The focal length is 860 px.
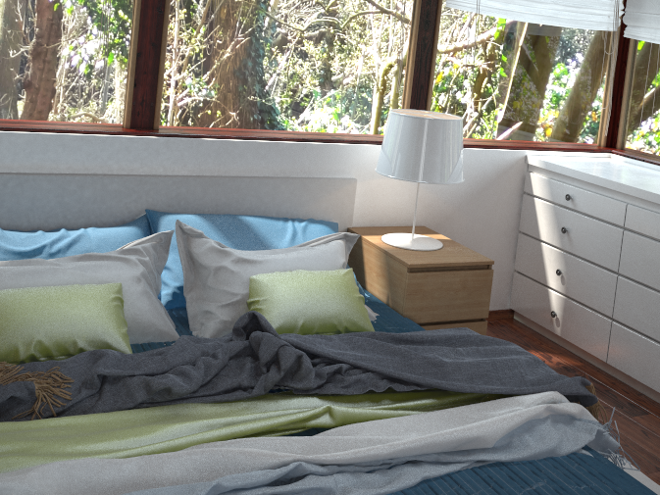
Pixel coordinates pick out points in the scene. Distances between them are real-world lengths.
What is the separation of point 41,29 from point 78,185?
650 mm

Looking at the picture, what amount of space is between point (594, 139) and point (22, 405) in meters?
3.45

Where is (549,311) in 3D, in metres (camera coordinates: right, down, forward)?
(1.10, 0.31, 4.34)

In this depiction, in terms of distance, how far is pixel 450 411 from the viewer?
8.62ft

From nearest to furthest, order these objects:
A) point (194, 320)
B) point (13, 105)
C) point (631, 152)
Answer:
point (194, 320), point (13, 105), point (631, 152)

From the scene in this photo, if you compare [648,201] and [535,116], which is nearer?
[648,201]

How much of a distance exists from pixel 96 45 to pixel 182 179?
26.3 inches

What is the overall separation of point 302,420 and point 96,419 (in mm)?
543

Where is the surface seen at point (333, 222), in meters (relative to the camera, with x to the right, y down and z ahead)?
(0.02, -0.12, 4.05)

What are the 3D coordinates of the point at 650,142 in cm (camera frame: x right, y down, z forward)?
(176, -56, 458)

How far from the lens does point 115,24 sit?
356cm

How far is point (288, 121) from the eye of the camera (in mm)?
3999

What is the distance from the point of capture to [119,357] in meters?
2.64

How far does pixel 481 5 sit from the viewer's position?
4.20 metres

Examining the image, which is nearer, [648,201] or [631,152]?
[648,201]

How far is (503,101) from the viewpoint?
14.7 feet

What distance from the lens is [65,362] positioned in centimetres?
265

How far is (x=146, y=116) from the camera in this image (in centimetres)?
372

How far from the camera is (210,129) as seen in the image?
12.7 ft

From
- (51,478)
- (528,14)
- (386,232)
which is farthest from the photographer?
(528,14)

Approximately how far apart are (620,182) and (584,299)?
604 millimetres

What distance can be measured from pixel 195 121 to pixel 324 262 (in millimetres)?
920

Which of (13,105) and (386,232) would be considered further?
(386,232)
